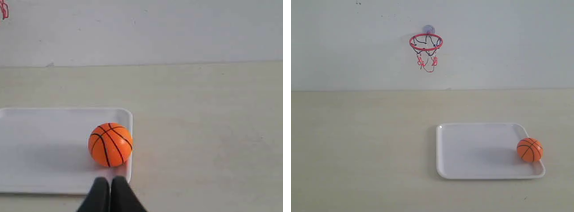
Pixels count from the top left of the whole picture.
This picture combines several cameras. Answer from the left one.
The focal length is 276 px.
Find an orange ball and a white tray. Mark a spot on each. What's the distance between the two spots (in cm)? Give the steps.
Orange ball: at (110, 144), depth ≈ 34.9 cm
White tray: at (23, 151), depth ≈ 42.6 cm
Difference across the image ≈ 13.5 cm
Depth difference = 42.6 - 34.9 = 7.7 cm
Total distance = √(difference across the image² + depth difference²) = √(13.5² + 7.7²) = 15.5 cm
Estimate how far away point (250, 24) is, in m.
0.59
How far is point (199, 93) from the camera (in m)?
0.52
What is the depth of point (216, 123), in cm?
44.3
